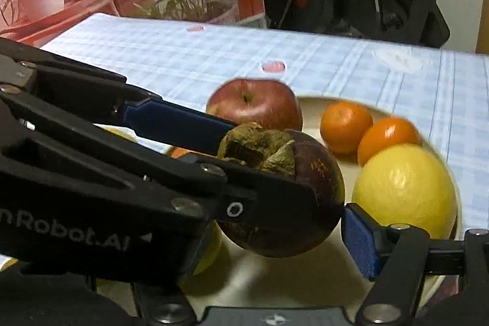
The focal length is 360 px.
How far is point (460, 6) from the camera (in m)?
1.008
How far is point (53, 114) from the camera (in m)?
0.077
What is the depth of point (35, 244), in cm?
5.3
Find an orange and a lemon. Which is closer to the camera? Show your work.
Orange: at (391, 131), depth ~ 20.7 cm
Lemon: at (404, 185), depth ~ 15.4 cm
Compare the depths: 15.4 < 20.7
Answer: lemon
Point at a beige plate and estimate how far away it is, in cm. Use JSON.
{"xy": [324, 276], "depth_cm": 17.7}
